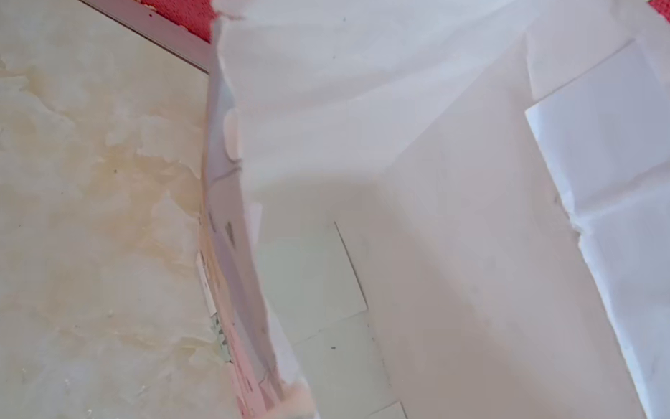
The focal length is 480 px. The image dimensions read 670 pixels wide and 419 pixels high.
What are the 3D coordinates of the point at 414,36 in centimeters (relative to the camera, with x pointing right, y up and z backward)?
(2.2, 4.4, -14.0)

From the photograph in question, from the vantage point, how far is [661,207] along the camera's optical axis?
0.446ft

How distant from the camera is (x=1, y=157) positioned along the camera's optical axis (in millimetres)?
321

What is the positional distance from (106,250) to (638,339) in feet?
1.001

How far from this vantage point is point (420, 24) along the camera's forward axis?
13.6 cm

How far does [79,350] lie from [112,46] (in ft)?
0.667

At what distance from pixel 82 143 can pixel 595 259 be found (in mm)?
322

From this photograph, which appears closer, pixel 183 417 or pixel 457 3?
pixel 457 3

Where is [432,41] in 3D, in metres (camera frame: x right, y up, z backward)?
(0.028, 0.044, -0.146)

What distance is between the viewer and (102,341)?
0.307m

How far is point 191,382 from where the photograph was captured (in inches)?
12.43

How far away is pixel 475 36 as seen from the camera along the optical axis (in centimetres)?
15.1

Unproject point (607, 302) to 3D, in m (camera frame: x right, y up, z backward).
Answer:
(0.087, -0.028, -0.151)

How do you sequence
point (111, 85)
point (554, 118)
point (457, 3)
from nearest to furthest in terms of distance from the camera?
point (457, 3) < point (554, 118) < point (111, 85)

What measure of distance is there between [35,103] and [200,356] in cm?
19.6

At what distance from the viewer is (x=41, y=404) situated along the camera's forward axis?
0.940ft

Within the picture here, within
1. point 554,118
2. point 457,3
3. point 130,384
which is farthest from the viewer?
point 130,384

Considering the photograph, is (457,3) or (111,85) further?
(111,85)

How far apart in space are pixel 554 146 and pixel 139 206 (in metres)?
0.275

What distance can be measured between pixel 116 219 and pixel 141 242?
0.86 inches

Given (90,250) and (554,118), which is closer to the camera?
(554,118)

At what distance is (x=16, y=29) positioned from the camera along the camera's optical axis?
1.136 ft

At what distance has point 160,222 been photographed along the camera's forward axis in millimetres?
339
